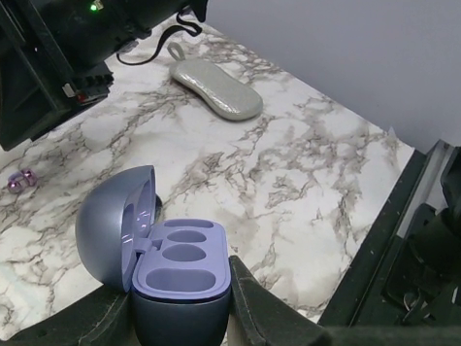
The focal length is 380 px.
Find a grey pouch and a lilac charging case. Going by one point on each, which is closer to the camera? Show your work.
Grey pouch: pixel (230, 97), depth ≈ 55.9 cm
Lilac charging case: pixel (172, 262), depth ≈ 10.9 cm
Compare the depths: 10.9 < 55.9
Answer: lilac charging case
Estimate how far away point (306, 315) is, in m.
0.372
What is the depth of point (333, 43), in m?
0.668
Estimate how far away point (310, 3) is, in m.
0.656
